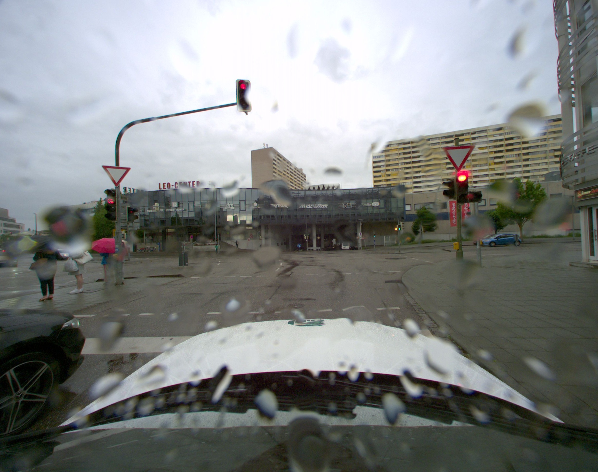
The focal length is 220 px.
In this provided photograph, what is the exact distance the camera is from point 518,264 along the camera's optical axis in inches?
387

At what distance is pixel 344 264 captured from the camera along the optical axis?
41.8 feet

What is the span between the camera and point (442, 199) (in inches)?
1952

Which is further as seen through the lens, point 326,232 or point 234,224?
point 326,232

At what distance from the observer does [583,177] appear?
29.8 feet

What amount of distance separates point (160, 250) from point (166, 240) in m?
3.05

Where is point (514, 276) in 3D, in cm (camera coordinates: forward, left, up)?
(710, -670, -132)

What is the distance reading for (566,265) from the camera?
9.19 metres

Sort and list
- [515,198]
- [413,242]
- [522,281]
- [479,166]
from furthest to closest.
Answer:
[413,242] > [515,198] > [522,281] > [479,166]

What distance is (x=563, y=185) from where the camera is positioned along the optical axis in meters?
10.5

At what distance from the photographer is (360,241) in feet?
164

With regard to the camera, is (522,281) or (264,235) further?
(264,235)

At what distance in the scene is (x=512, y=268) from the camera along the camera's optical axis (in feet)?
28.9

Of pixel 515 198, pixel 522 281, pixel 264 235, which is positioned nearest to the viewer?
pixel 522 281

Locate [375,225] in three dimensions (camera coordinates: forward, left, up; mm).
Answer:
(54145, -17357, 2169)

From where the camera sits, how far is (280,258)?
1934cm

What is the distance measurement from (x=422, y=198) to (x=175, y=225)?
2067 inches

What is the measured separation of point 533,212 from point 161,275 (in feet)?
143

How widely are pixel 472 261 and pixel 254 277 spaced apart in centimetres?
1101

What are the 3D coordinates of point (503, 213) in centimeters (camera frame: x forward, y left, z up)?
(3390, -3033, 314)

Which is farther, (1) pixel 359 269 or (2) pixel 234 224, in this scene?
(2) pixel 234 224

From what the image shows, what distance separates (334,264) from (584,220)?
1063 centimetres

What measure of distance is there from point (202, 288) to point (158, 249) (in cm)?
4723
